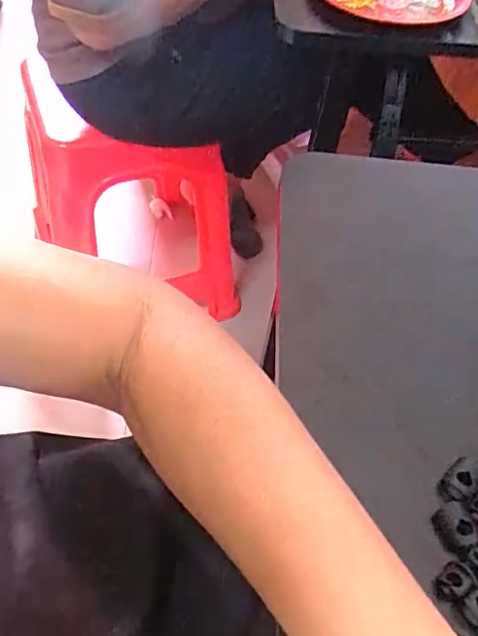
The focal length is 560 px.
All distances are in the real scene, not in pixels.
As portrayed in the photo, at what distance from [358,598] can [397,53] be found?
545 millimetres

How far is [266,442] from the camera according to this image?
0.210 m

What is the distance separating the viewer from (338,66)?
0.600 m

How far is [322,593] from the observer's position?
6.86 inches

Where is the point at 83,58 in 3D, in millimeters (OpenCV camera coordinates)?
(-191, -319, 687)

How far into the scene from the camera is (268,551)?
187 mm

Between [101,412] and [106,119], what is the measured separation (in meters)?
0.463

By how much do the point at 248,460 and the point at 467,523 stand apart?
130 mm

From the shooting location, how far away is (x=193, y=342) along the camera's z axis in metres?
0.236

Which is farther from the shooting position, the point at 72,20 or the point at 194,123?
the point at 194,123

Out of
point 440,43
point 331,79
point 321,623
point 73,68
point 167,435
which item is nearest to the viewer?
point 321,623

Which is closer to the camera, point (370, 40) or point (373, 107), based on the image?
point (370, 40)

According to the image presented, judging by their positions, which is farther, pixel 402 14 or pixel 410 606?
pixel 402 14

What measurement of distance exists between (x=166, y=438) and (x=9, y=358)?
0.229ft

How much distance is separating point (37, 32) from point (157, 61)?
0.149 metres

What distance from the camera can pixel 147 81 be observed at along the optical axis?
672mm

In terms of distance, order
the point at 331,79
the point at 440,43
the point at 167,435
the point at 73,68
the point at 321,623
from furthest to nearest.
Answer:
the point at 73,68 → the point at 331,79 → the point at 440,43 → the point at 167,435 → the point at 321,623

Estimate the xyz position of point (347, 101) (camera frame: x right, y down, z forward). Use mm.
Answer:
(126, -251, 653)

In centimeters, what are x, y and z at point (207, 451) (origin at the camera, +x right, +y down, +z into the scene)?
(-1.2, 5.0, 20.9)

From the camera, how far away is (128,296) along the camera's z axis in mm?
238

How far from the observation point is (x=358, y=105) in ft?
2.163

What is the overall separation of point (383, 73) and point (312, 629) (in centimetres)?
57.2

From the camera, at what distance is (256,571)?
0.193 m
